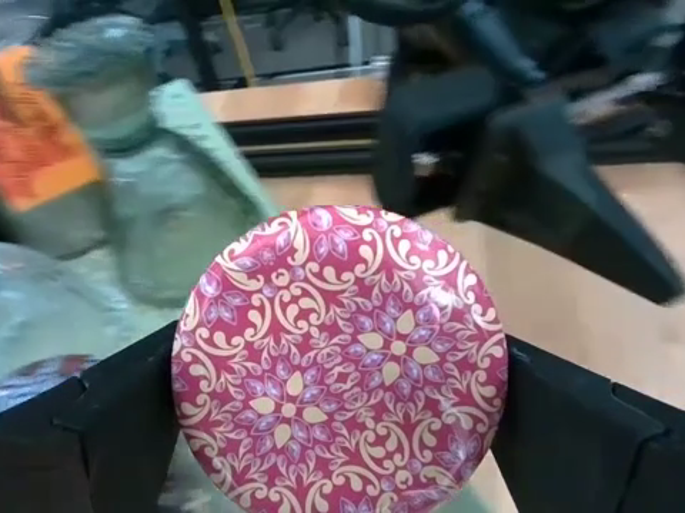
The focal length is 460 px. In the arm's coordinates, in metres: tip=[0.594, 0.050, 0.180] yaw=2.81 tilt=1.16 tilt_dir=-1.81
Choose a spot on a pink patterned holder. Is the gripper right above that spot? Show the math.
Pink patterned holder: pixel (341, 351)
Going straight down, the gripper lands at: (326, 342)
Error right in the image ~ 0.005 m
Error up in the image ~ -0.016 m
Image right, in the arm's axes = (cos(yaw), sin(yaw)) = (cos(2.81), sin(2.81)) = (-0.946, 0.326)
Image up, in the arm's axes = (-sin(yaw), cos(yaw)) = (-0.326, -0.946)
Move = error right * image right + error up * image up = 0.005 * (-0.946, 0.326) + (-0.016) * (-0.326, -0.946) = (0.000, 0.017) m
Target = tip + move = (0.594, 0.050) + (0.000, 0.017) = (0.594, 0.067) m
Length of the move = sqrt(0.000**2 + 0.017**2) = 0.017 m
Lined up (within 0.02 m)? 0.017 < 0.02, so yes
